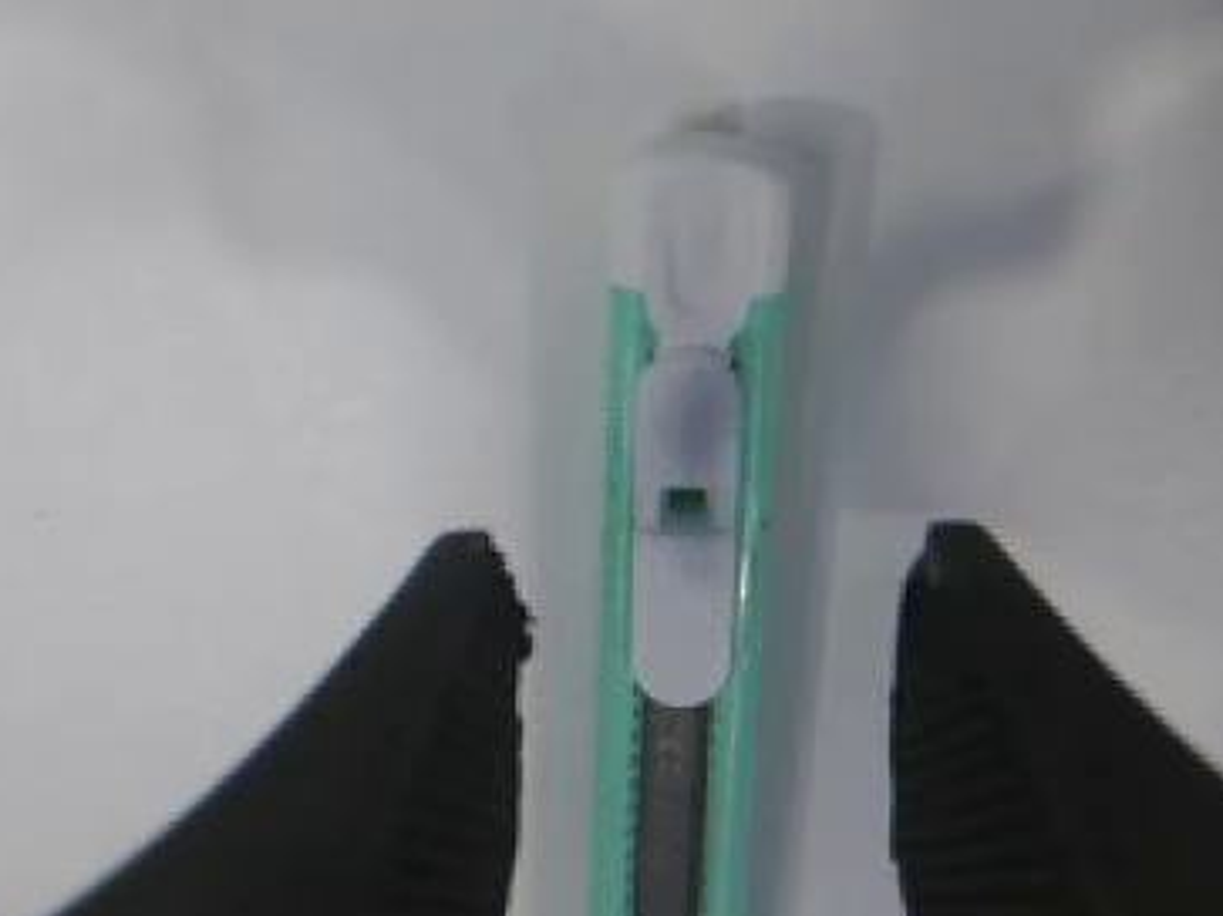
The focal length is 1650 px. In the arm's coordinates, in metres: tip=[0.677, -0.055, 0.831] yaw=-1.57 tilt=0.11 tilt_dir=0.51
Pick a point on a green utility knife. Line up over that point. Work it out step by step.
Green utility knife: at (702, 210)
Going straight down, the gripper lands at: (708, 409)
Gap right in the picture ≈ -0.001 m
Gap up in the picture ≈ 0.017 m
Picture right, in the arm's axes = (cos(yaw), sin(yaw)) = (cos(-1.57), sin(-1.57)) = (0.001, -1.000)
Picture up, in the arm's axes = (-sin(yaw), cos(yaw)) = (1.000, 0.001)
Move = gap right × picture right + gap up × picture up = -0.001 × (0.001, -1.000) + 0.017 × (1.000, 0.001) = (0.017, 0.001) m
New position = tip + move = (0.677, -0.055) + (0.017, 0.001) = (0.694, -0.054) m
Distance to move = √(0.017² + 0.001²) = 0.017 m
Lined up already (within 0.02 m)? 0.017 < 0.02, so yes
